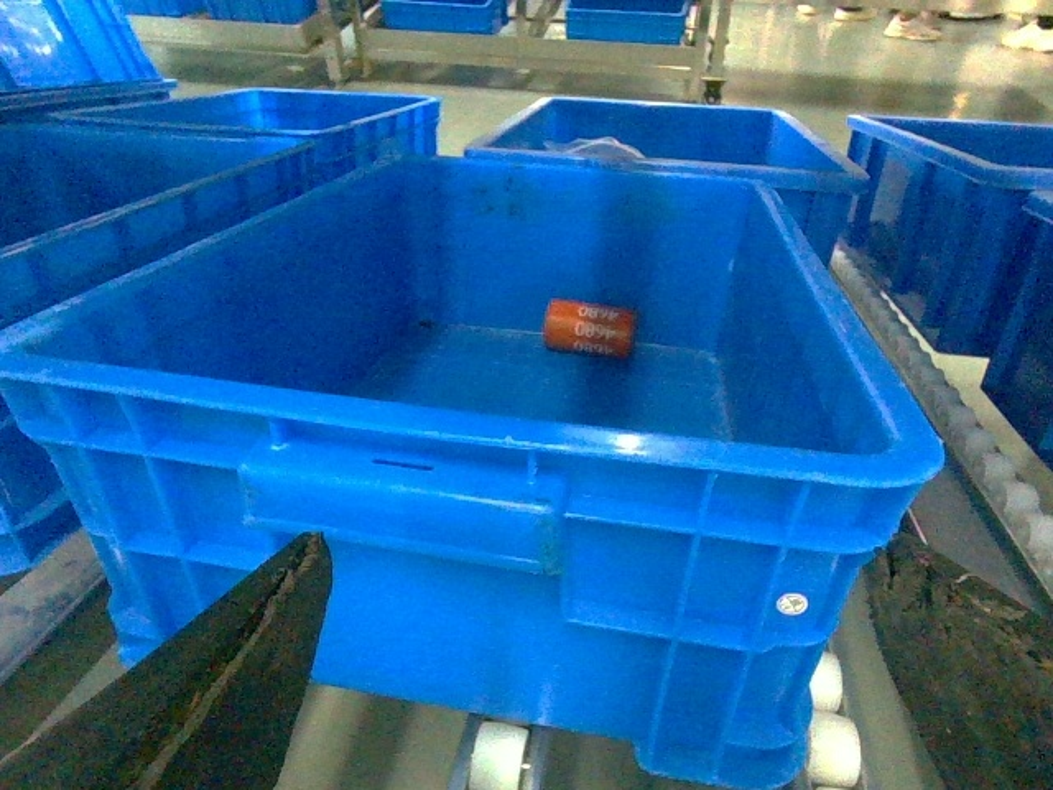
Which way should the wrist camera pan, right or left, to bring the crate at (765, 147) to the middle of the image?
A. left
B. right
B
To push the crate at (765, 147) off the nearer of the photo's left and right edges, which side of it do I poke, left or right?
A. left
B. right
A
